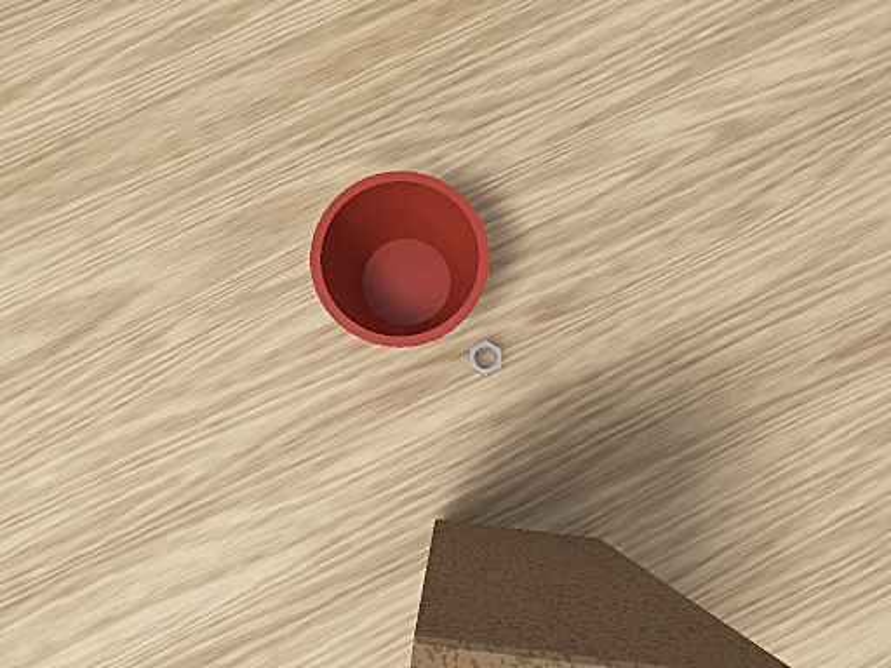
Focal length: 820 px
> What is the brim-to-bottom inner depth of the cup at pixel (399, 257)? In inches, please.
~1.4in.
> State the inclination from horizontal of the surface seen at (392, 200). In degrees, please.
~79 deg.
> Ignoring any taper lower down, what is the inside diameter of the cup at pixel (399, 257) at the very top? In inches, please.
~1.7in.
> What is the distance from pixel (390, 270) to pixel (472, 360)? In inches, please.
~1.5in.
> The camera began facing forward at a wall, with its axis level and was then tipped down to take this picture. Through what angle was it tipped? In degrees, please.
~83 deg.
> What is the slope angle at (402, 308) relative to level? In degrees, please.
~0 deg.
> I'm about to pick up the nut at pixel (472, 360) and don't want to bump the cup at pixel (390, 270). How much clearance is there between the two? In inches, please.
~0.4in.
